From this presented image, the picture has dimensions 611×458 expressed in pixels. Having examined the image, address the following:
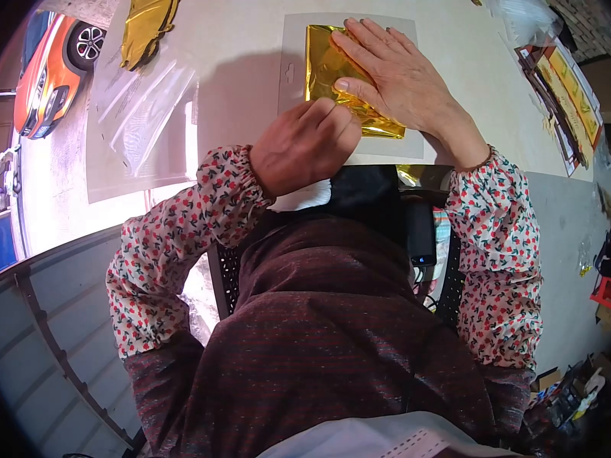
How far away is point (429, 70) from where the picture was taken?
181 millimetres

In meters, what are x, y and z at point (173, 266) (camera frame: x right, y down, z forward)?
(-0.148, 0.042, 0.230)

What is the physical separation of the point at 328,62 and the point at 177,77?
208 mm

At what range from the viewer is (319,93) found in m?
0.221

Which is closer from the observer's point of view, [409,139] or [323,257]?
[409,139]

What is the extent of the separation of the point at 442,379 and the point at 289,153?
0.819 ft

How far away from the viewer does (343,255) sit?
0.324 meters

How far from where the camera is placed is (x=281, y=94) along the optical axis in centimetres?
23.4

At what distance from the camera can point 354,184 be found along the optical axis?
42.4 cm

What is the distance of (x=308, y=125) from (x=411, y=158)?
128 millimetres

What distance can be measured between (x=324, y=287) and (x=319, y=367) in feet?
0.388

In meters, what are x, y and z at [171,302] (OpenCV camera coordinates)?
(-0.162, 0.087, 0.238)

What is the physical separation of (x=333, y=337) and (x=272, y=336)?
0.205 feet

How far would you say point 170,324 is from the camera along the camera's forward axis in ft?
0.691

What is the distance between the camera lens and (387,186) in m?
0.416

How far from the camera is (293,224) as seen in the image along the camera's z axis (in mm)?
431

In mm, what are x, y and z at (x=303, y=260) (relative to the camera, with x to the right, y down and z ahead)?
(-2, 45, 329)

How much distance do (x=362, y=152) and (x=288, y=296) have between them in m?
0.186

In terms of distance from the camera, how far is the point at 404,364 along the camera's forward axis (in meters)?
0.189
